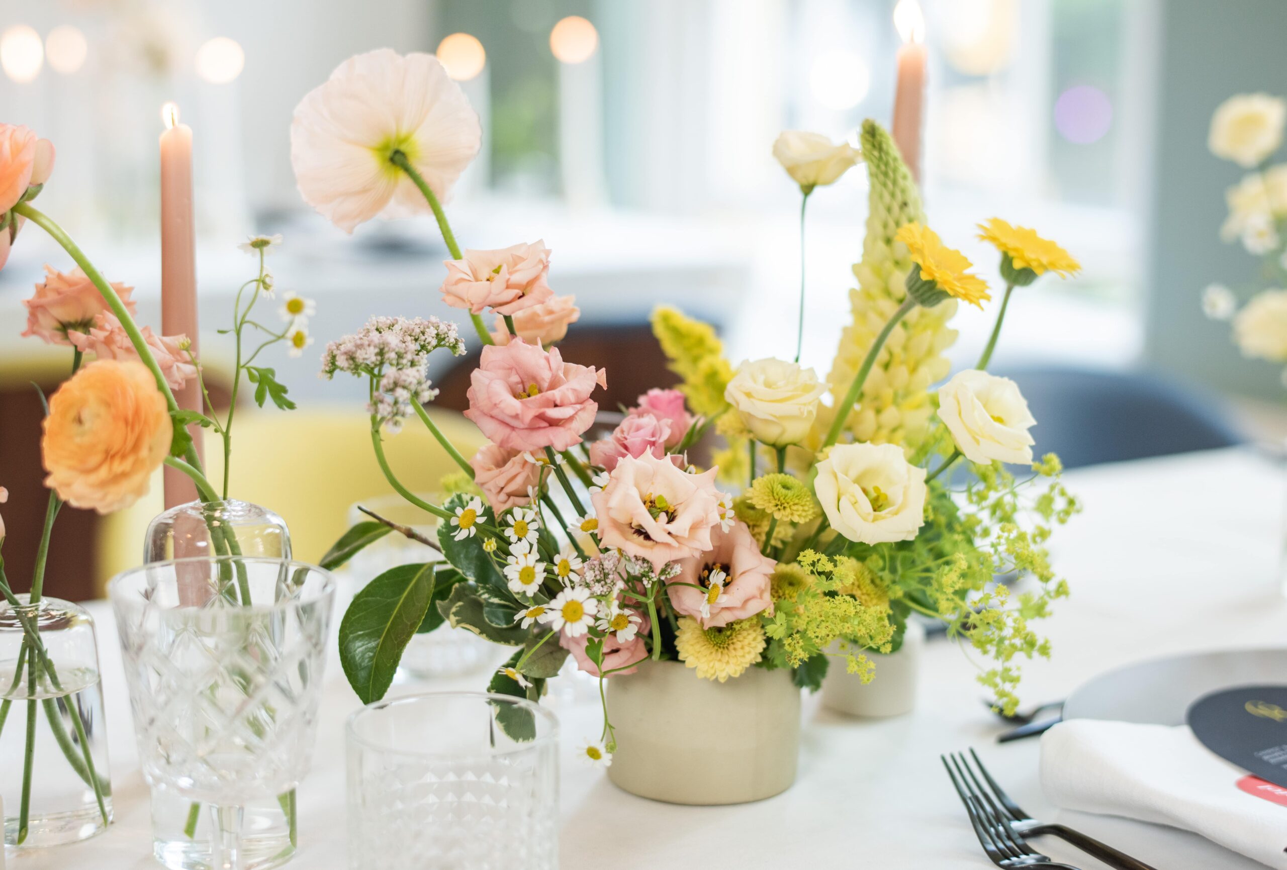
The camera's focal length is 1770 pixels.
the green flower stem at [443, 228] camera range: 1082 millimetres
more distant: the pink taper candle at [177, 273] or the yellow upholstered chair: The yellow upholstered chair
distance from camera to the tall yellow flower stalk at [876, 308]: 1184 millimetres
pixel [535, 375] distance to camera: 1008 millimetres
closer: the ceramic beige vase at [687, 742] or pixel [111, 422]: Pixel [111, 422]
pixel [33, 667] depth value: 1046 millimetres
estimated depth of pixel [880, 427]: 1181 millimetres
